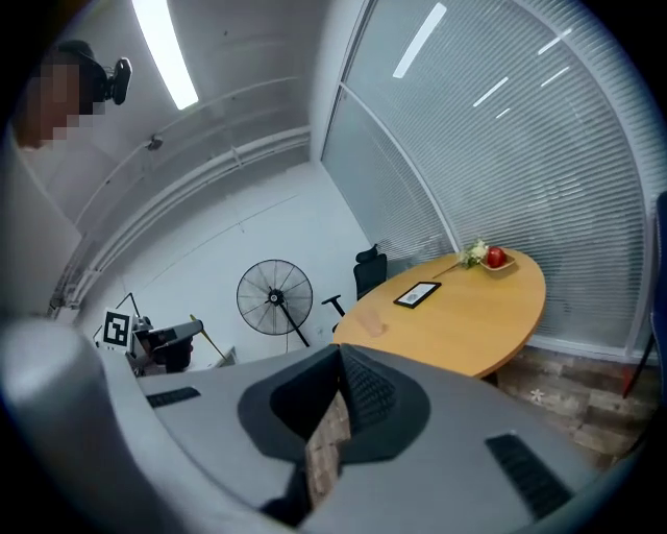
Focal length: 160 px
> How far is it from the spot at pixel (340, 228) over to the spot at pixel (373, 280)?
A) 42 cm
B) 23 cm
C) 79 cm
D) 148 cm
C)
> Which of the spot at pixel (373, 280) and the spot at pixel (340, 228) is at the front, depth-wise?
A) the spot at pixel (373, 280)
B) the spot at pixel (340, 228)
A)
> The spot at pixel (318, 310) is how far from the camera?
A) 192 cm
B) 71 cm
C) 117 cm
A)
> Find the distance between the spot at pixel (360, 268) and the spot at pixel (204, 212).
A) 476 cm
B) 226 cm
B)
